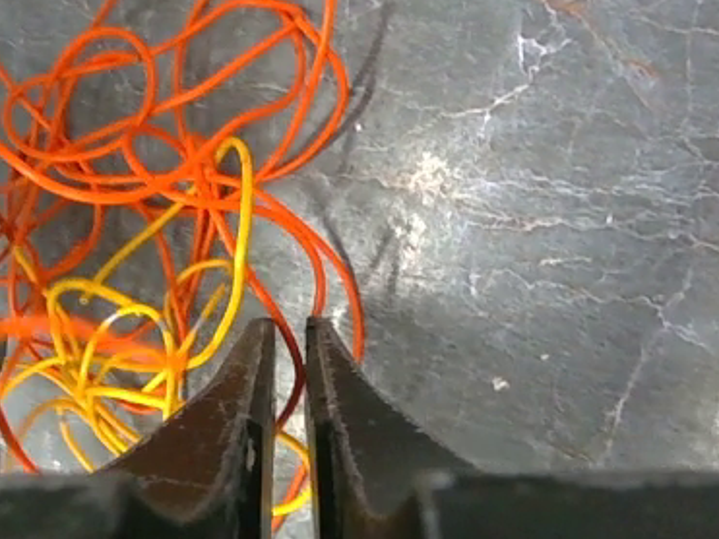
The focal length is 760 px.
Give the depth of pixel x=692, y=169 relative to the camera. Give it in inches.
roughly 5.7 inches
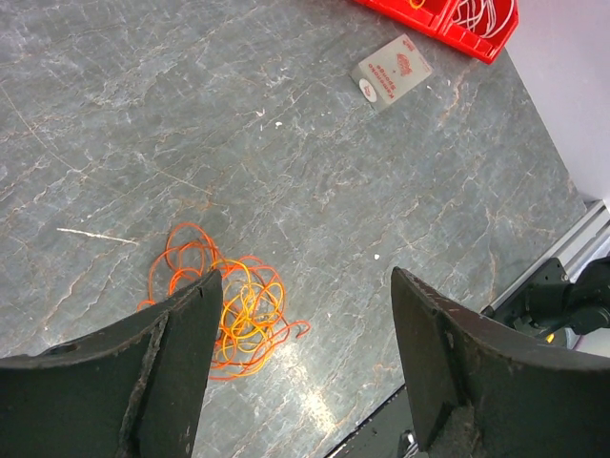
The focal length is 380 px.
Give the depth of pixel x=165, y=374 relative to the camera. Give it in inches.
roughly 3.5 inches
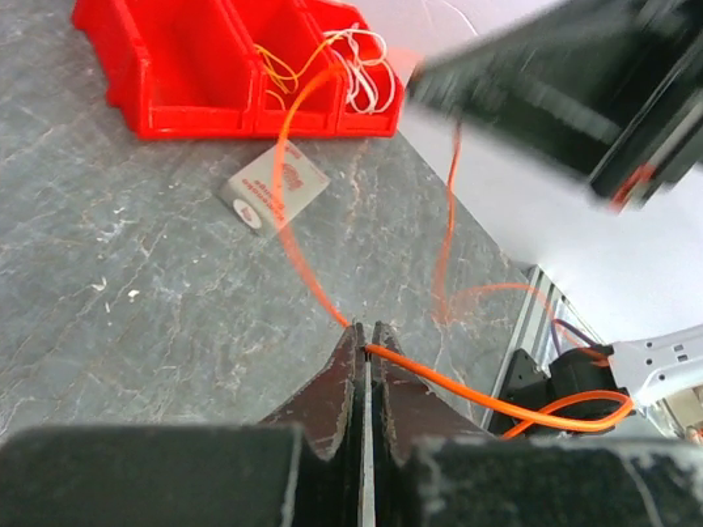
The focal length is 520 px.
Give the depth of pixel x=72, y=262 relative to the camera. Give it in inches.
roughly 15.5 inches
